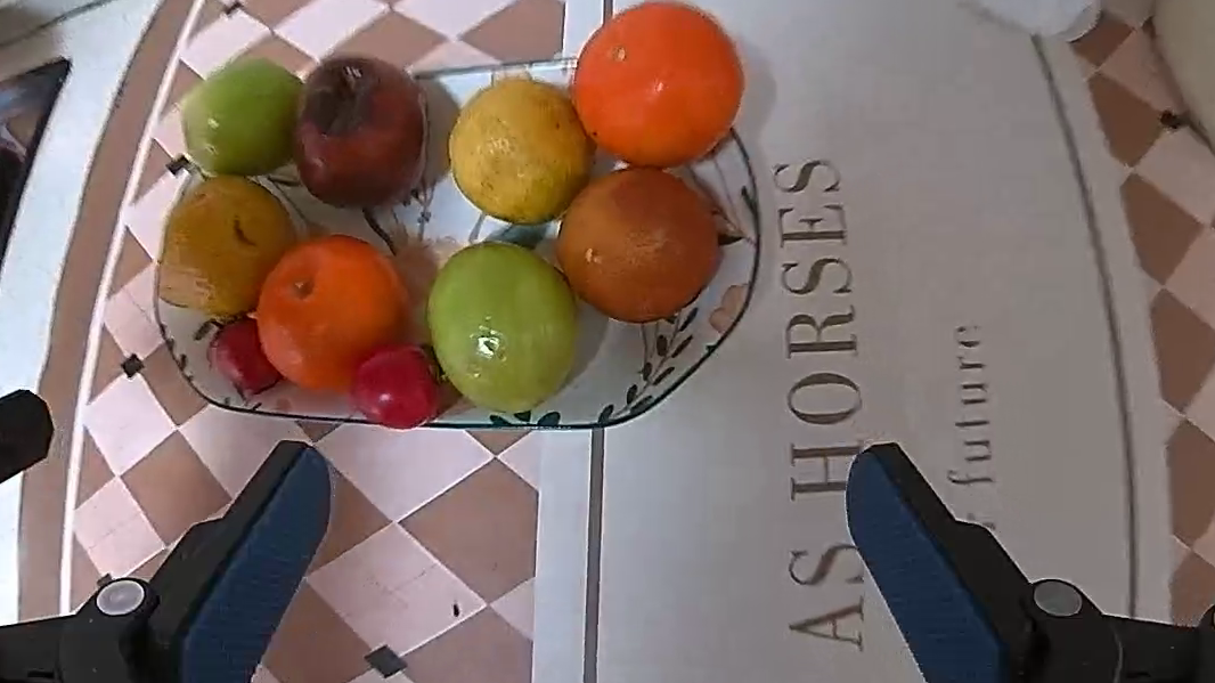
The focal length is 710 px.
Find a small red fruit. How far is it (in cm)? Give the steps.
Position in the image: (397, 390)
Edges: (384, 348), (404, 428)
Apparent span = √((404 - 384)² + (428 - 348)²) = 82 px
True span ≈ 2.9 cm
Depth = focal length × true span / apparent span = 710 × 2.9 / 82 = 25.1 cm
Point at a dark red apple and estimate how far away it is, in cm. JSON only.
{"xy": [359, 138], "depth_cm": 26.4}
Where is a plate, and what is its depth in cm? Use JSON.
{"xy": [625, 370], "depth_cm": 26.1}
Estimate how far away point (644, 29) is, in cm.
24.1
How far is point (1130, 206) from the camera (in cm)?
26.0
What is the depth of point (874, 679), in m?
0.21
